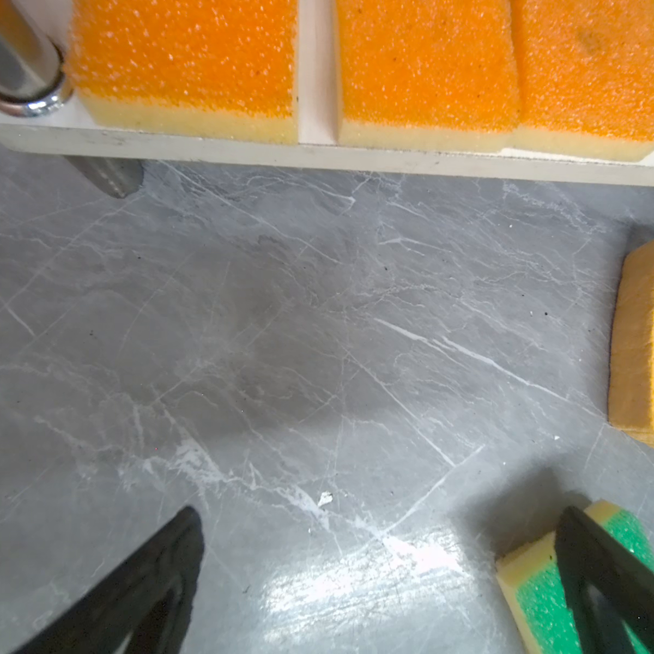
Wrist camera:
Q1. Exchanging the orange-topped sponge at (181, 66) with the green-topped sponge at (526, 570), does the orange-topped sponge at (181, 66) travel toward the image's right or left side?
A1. right

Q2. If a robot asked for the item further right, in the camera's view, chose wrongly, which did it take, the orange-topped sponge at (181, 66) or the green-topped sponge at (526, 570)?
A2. the orange-topped sponge

